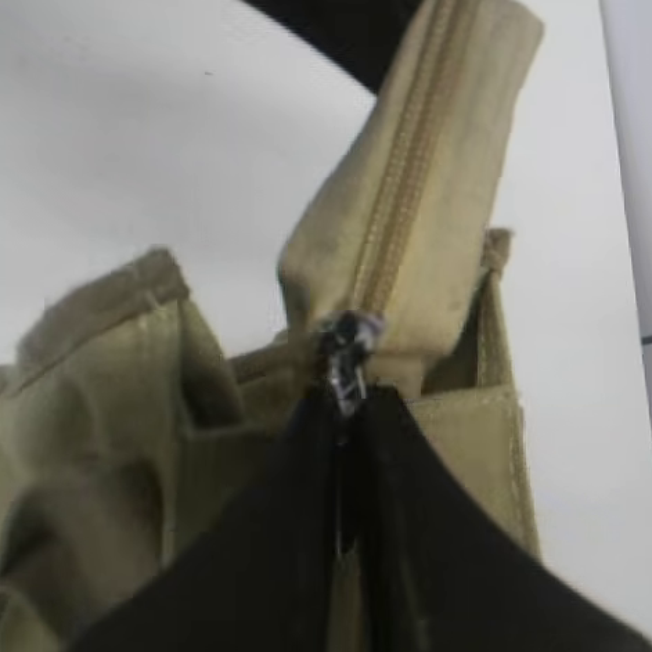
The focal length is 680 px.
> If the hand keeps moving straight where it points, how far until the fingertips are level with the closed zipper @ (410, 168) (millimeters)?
10
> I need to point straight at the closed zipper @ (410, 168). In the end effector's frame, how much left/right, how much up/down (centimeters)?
right by 1.0 and up by 4.8
